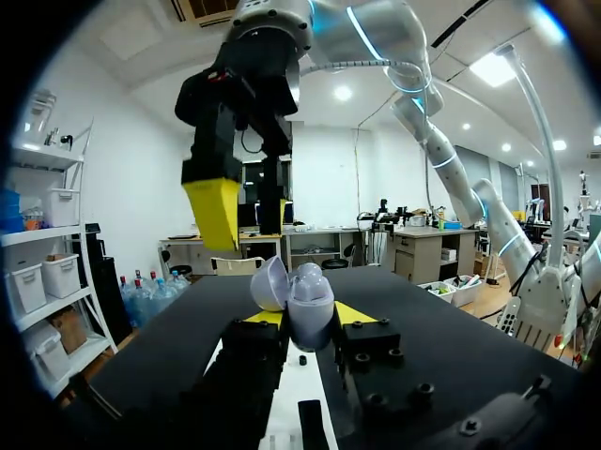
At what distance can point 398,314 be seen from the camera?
0.352 meters

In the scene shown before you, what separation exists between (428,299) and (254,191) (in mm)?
2831

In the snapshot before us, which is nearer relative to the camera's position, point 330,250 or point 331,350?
point 331,350

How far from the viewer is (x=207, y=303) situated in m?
0.432

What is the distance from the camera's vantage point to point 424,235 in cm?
161.3

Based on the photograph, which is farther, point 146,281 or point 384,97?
point 384,97

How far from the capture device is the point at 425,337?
25.8 cm

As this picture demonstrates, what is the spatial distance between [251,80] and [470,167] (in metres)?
4.647

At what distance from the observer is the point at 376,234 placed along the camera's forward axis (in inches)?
97.50

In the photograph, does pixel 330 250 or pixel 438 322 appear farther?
pixel 330 250

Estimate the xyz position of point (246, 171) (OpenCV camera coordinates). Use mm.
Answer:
(-974, -896, 2857)

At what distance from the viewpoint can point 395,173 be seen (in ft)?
9.265

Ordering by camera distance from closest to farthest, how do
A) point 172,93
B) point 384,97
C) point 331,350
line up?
point 331,350, point 172,93, point 384,97

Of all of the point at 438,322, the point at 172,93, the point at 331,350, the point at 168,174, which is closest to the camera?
the point at 331,350

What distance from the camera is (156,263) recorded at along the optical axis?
6.435 feet

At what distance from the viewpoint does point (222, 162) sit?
0.080m

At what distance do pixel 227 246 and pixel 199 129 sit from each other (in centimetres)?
6.3

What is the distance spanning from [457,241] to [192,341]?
7.503 feet

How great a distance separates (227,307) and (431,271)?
1.873 m

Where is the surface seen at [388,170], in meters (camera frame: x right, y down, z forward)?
(1.223, -0.918, 2.815)

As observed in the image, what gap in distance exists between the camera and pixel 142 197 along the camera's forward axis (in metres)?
1.715

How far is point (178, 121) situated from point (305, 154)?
6.685ft

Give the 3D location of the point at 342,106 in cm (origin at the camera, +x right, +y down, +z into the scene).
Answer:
(44.7, -168.4, 231.3)
